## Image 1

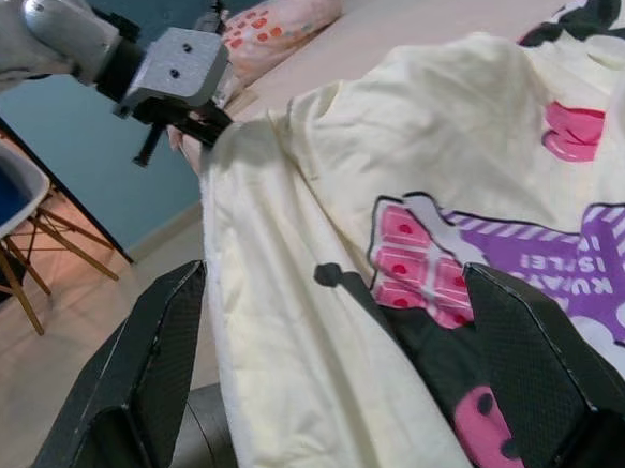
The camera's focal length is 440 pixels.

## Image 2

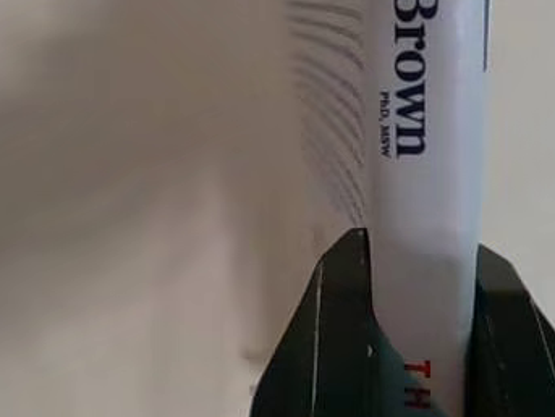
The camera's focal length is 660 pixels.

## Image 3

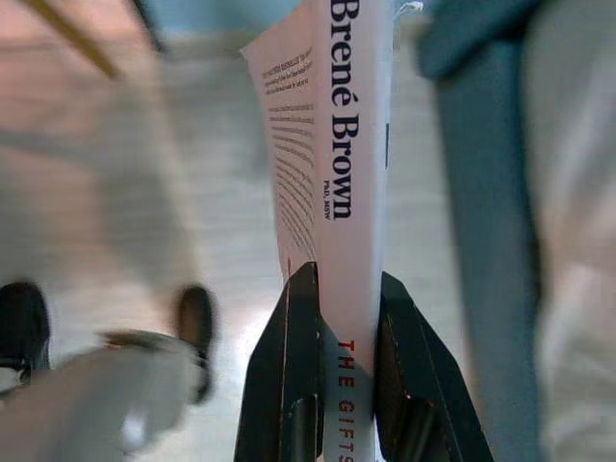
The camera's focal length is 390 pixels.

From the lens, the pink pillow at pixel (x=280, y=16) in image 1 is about 118 centimeters away.
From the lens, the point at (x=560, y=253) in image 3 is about 41 centimeters away.
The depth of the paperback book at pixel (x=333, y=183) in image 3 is 7 centimeters.
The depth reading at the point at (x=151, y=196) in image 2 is 22 centimeters.
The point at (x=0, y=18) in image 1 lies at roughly 27 centimeters from the camera.
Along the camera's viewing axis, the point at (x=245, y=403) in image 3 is 6 centimeters out.
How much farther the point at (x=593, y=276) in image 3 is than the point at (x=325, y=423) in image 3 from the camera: 29 centimeters.
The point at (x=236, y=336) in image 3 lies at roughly 65 centimeters from the camera.
